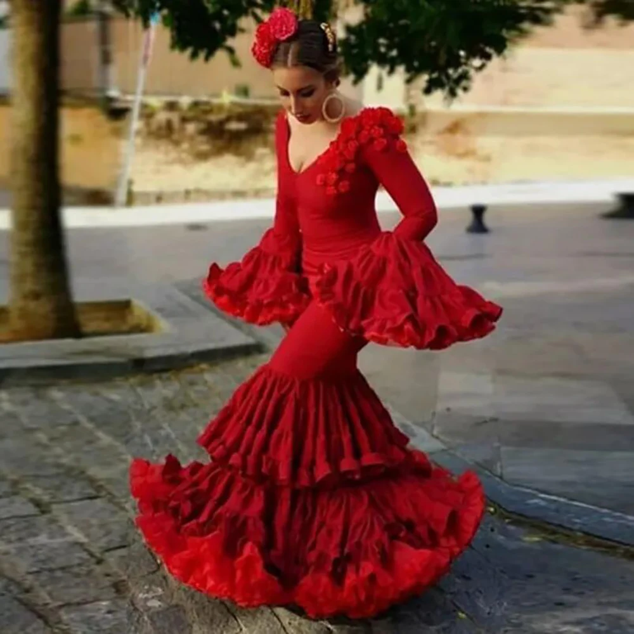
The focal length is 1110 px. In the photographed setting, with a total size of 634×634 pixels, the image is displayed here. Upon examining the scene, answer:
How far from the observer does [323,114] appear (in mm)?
3307

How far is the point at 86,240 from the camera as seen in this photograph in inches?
492

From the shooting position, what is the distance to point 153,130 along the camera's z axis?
53.1 ft

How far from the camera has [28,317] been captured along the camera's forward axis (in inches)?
293

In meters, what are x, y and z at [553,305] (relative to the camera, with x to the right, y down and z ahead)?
(1.93, -0.10, 9.09)

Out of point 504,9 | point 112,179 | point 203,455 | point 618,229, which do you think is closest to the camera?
point 203,455

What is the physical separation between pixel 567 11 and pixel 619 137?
11671mm

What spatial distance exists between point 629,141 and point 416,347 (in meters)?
16.5

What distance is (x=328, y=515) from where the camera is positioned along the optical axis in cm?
337

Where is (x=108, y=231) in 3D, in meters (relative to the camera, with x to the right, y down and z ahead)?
(-2.47, -1.02, 13.21)

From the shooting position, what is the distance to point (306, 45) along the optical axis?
10.5 ft

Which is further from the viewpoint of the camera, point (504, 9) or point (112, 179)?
point (112, 179)

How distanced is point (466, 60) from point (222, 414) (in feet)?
16.1

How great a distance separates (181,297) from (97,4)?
2.42 metres

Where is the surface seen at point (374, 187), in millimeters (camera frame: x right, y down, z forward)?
(173, -388, 3352)

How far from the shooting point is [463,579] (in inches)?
155

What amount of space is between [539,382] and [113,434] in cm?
266

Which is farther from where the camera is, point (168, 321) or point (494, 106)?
point (494, 106)

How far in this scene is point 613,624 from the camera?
3.76m

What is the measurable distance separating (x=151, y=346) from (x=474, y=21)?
2.78 metres

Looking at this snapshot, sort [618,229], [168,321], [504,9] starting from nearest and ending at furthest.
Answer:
[504,9] < [168,321] < [618,229]

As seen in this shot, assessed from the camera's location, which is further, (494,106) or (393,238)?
(494,106)

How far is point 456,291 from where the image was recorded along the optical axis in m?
3.15
